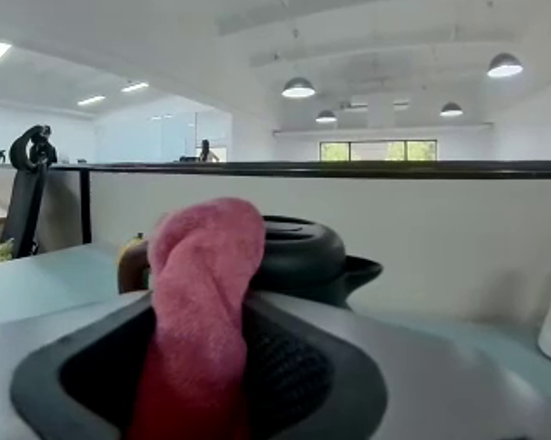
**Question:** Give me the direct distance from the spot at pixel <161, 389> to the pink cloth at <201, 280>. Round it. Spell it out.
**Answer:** Four centimetres.

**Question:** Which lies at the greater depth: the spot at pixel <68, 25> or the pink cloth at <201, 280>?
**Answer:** The spot at pixel <68, 25>.

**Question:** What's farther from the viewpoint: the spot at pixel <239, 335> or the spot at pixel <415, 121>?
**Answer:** The spot at pixel <415, 121>.

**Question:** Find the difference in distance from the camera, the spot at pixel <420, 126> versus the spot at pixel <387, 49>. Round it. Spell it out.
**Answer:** One hundred thirty-three centimetres.

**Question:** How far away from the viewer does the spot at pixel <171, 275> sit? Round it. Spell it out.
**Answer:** Nine centimetres.

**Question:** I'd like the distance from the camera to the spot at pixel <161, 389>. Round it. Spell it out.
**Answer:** Eight centimetres.

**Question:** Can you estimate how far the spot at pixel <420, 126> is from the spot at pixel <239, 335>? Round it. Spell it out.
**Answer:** Six hundred fifty-three centimetres.

